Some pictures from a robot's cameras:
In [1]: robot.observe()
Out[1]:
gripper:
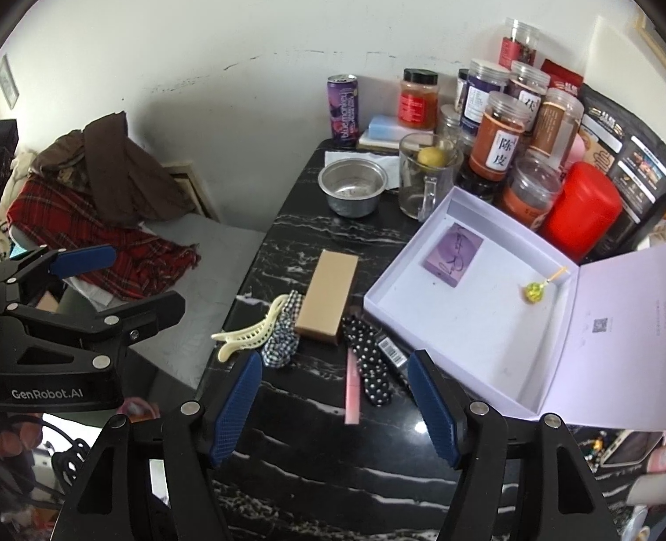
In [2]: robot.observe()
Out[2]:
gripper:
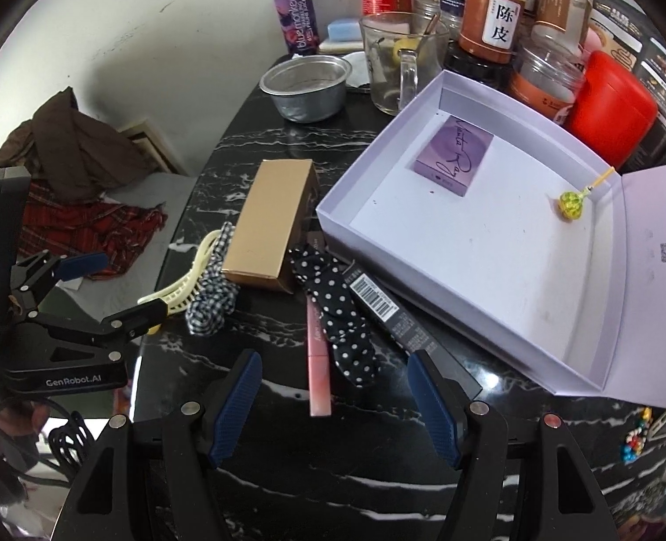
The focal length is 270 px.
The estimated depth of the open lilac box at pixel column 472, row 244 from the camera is 0.193 metres.
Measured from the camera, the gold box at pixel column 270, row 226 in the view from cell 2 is 0.181 metres away.
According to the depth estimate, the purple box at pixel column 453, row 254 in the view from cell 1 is 0.326 metres from the camera.
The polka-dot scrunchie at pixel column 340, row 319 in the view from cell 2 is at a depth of 0.162 metres.
